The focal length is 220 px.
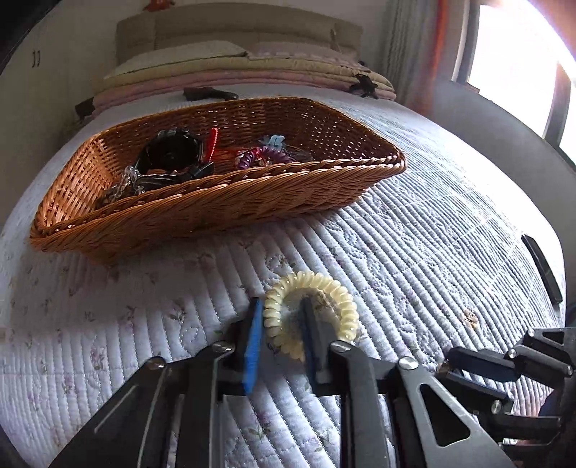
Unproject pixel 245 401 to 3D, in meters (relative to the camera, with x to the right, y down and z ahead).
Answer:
(-0.019, 0.078, 0.090)

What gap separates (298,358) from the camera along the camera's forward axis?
0.108m

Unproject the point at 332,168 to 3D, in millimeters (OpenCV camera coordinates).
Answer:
(28, -44, 119)

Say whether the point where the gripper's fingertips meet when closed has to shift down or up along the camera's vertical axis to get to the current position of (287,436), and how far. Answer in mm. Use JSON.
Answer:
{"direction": "down", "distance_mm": 58}

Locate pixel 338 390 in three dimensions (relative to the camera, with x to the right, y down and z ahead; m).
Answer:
(0.020, 0.052, 0.066)

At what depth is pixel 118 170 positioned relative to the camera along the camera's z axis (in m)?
0.194

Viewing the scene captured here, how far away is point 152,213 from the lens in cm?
9.0

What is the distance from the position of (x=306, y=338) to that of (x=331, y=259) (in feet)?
0.246

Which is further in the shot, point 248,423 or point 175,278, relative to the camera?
point 175,278

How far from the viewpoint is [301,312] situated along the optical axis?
11.2 centimetres

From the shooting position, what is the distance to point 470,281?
0.504 feet

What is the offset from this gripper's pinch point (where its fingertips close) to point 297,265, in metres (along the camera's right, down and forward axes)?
(0.010, -0.022, 0.019)

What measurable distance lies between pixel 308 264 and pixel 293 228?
0.117 feet

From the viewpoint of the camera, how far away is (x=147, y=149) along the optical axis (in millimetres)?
146

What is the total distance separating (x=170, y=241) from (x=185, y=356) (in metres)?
0.086

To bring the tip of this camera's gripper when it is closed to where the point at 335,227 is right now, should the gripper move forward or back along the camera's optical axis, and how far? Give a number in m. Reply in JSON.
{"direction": "forward", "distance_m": 0.049}

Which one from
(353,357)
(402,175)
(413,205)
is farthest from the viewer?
(402,175)

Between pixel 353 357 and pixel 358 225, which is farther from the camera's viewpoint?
pixel 358 225

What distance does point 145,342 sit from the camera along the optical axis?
10.1 centimetres

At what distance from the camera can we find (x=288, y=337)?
11.1 cm

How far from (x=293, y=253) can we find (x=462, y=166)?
54.6 centimetres

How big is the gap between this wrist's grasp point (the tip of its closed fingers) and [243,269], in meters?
0.034

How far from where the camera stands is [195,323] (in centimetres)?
11.5

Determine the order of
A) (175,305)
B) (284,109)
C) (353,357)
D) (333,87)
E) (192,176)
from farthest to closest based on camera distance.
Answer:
(333,87)
(284,109)
(192,176)
(175,305)
(353,357)

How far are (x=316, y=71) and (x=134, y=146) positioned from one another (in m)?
1.136

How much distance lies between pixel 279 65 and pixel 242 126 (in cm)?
95.4

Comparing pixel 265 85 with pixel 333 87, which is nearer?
pixel 265 85
